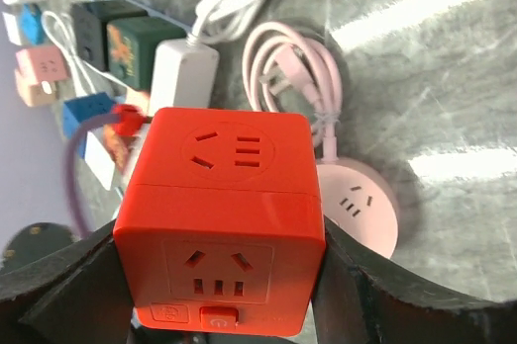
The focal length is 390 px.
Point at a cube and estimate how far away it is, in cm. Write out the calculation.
Pixel: (89, 15)
Edge pixels: (78, 54), (116, 0)
Size in the image = √((116 - 78)² + (54 - 0)²) = 66 px
Physical size ≈ 7.0 cm
Depth = focal length · physical size / size in the image = 390 · 7.0 / 66 = 41.4 cm
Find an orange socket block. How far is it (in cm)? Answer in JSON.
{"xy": [220, 229], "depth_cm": 10.2}
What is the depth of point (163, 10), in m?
0.437
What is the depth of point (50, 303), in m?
0.075
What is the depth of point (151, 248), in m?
0.107
